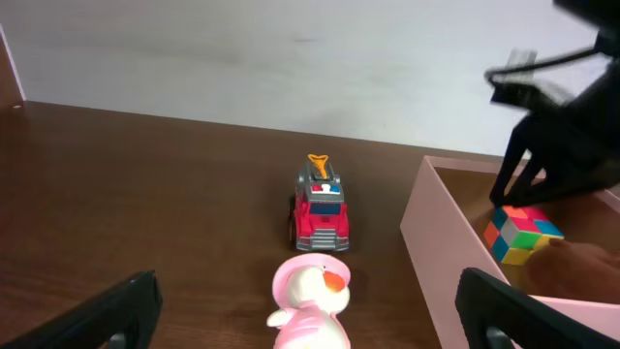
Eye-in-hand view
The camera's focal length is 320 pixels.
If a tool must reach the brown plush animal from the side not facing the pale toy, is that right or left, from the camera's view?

right

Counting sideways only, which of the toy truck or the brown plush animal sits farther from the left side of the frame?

the brown plush animal

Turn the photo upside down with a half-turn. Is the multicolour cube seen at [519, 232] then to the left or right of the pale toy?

left

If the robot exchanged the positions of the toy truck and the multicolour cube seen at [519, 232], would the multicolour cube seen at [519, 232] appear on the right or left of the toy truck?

left

